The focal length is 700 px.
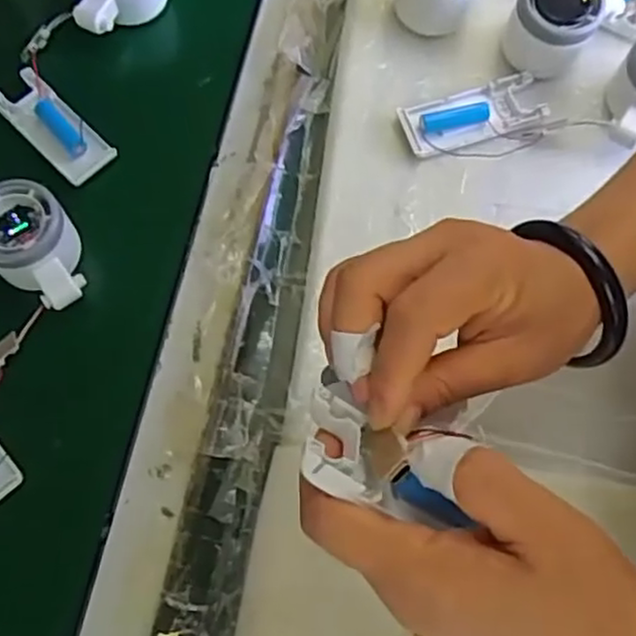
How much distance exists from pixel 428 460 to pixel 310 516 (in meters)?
0.045

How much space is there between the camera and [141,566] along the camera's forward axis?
412 millimetres

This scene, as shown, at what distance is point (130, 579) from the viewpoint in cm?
40.9

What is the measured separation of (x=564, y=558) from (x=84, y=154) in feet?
1.384

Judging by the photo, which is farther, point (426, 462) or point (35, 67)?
point (35, 67)

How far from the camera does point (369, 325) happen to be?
25.8 centimetres

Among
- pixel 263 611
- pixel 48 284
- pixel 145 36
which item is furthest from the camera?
pixel 145 36

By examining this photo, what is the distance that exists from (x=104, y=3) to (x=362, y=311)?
15.27 inches

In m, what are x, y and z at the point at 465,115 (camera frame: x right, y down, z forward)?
(0.105, -0.144, 0.504)

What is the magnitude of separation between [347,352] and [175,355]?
0.730ft

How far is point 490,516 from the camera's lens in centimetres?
22.1

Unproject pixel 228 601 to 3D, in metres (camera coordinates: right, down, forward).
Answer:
(-0.052, 0.166, 0.405)

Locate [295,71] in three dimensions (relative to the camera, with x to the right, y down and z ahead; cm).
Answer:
(-1.7, -18.4, 52.3)

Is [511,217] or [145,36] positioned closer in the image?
[511,217]

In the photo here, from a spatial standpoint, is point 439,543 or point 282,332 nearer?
point 439,543

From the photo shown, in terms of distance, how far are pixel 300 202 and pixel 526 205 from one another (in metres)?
0.159

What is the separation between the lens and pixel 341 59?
522 millimetres

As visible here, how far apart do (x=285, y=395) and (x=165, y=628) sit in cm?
15.3

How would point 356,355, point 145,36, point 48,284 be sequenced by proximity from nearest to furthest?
1. point 356,355
2. point 48,284
3. point 145,36

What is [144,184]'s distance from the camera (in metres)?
0.590

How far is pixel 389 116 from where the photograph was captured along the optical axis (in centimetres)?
51.3

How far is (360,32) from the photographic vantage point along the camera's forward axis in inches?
21.06

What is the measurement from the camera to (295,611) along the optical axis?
396mm
